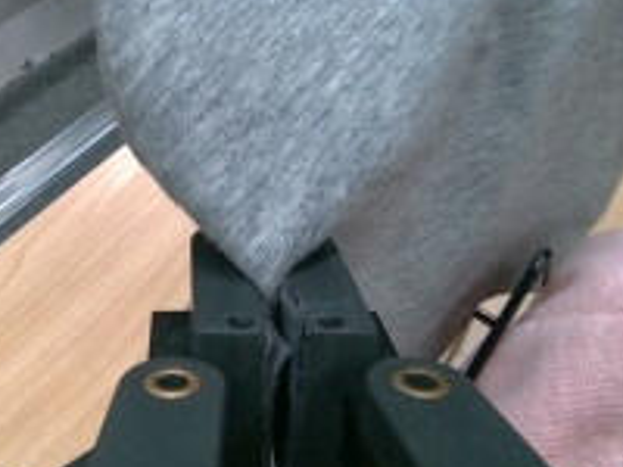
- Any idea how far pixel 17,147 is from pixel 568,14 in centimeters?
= 129.3
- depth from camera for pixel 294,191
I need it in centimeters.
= 9.4
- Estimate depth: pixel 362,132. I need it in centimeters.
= 9.4
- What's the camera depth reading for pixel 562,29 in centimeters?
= 12.6
